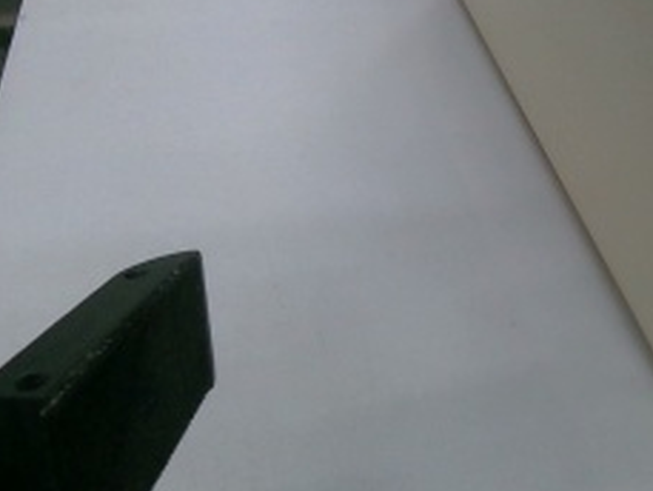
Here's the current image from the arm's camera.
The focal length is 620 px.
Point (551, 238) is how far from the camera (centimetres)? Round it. 19 centimetres
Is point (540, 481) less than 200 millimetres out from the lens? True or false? true
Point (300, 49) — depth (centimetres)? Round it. 26 centimetres
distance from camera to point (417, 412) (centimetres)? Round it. 15 centimetres
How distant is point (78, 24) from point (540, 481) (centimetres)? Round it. 24 centimetres
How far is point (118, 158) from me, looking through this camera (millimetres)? 214 millimetres
